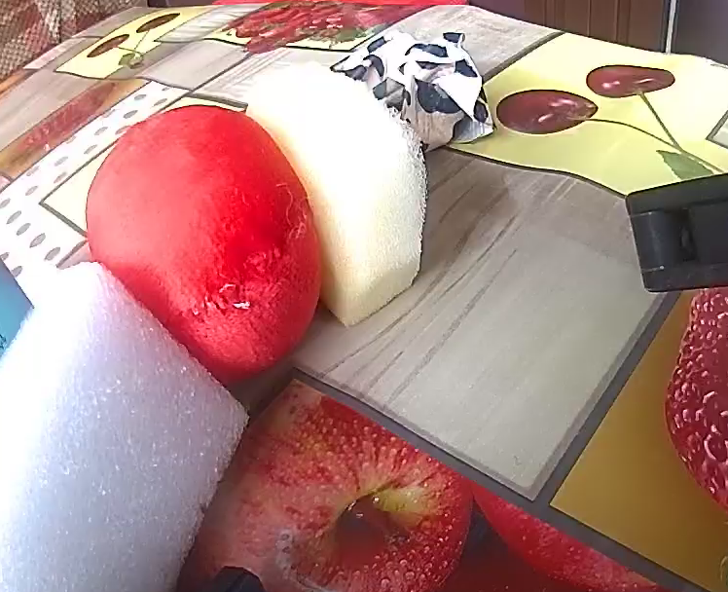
Q: What's the straight distance from the spot at column 496, row 538 over to the fruit-print tablecloth at column 600, row 324 (centimeters)? Leave out the unit.
A: 6.2
Q: What's the depth to the fruit-print tablecloth at column 600, row 324 (centimeters)? Leave out the unit.
A: 14.1
Q: Measure how much further back the spot at column 653, row 159 is relative to the spot at column 246, row 324. Measure in centimeters. Leave out the unit.
A: 6.7
Q: Estimate how far from the lens the spot at column 496, row 538 is. Measure in centimeters. Leave out the unit.
A: 10.8
Q: How much is the distance from the spot at column 257, row 252 to the spot at column 82, row 389 (centimeters)? Leave out the unit.
A: 4.2
Q: Hey, which is nearer the camera, the spot at column 82, row 389 or the spot at column 257, row 252?
A: spot at column 82, row 389
